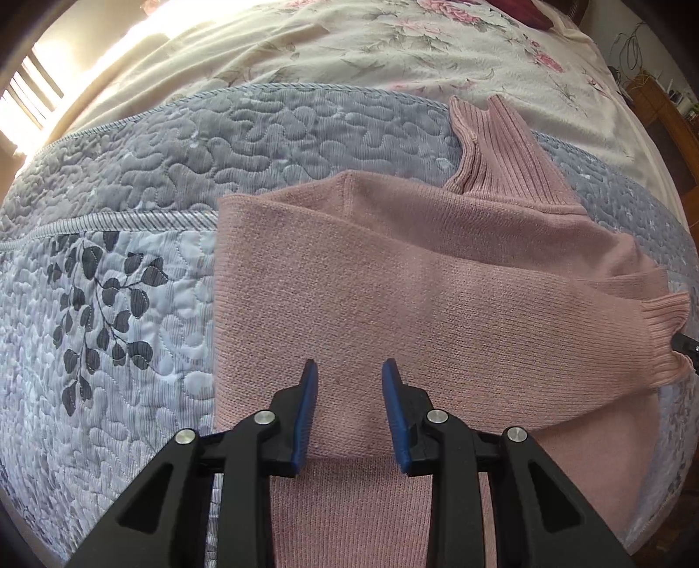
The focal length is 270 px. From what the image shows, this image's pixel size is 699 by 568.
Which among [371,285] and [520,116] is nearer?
[371,285]

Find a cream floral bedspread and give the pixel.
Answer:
[371,47]

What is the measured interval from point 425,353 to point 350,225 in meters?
0.094

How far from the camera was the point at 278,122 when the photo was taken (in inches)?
7.64

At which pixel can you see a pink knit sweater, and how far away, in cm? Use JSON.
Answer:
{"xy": [437, 279], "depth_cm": 17.4}

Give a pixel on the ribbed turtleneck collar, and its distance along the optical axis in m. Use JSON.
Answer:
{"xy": [502, 148], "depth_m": 0.204}

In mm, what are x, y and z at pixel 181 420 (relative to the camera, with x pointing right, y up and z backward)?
(-112, -82, -139)

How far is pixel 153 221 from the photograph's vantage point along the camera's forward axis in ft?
0.538

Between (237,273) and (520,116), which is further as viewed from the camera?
(520,116)

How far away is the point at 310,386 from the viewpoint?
0.105 metres

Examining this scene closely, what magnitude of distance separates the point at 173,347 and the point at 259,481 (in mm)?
135

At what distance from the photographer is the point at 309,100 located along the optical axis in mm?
199

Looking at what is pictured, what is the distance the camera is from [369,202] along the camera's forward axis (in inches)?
7.28

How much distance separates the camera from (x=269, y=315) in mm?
146

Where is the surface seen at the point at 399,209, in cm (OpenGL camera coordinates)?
(3.7, 6.3, -18.5)

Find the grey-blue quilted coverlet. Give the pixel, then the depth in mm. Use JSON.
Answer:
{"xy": [130, 306], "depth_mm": 149}

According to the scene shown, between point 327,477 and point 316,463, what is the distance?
0.012m

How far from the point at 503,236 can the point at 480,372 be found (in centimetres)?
10.7

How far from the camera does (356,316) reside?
0.511 ft

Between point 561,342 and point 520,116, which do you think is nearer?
point 561,342

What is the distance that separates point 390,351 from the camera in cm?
15.5
